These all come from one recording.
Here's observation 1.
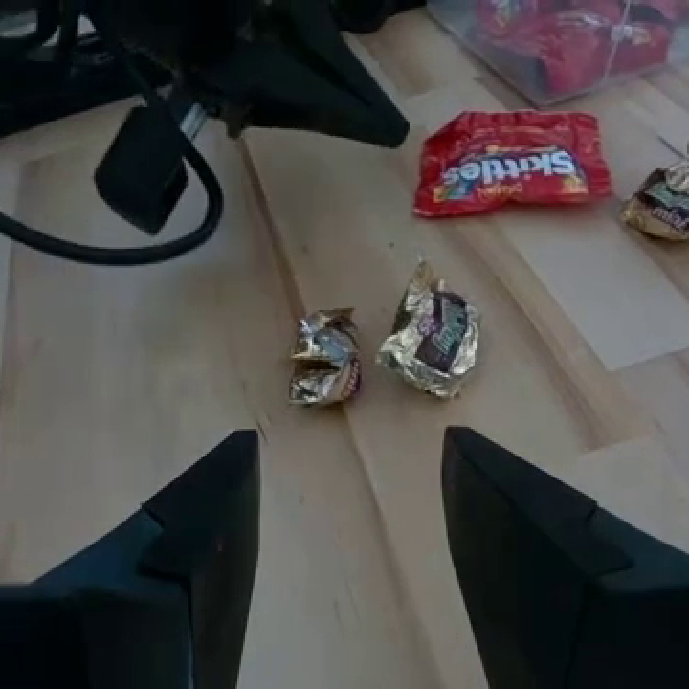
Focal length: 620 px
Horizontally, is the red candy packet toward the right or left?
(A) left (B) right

(B)

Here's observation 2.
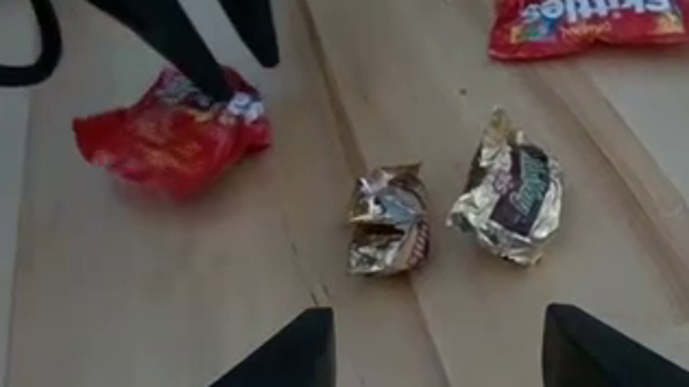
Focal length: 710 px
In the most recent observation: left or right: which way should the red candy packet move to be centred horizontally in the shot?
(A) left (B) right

(B)

